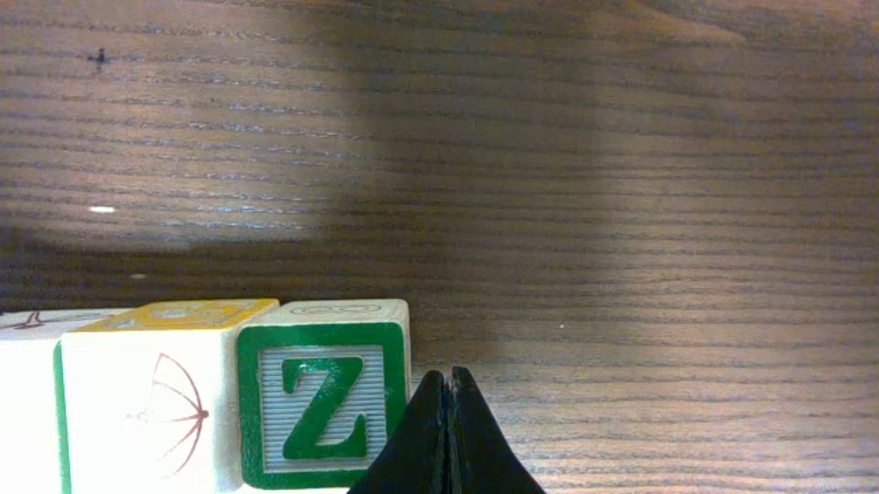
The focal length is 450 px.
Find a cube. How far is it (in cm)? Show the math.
Pixel: (324, 371)
Edges: (238, 399), (409, 394)
Size in the image = √((409 − 238)² + (399 − 394)²) = 171 px
True size ≈ 3.0 cm
Depth = focal length × true size / size in the image = 450 × 3.0 / 171 = 7.9 cm
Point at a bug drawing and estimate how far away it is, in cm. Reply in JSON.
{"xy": [172, 416], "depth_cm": 7.6}
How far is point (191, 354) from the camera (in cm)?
7.6
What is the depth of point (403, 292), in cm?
11.2
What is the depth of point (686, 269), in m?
0.119
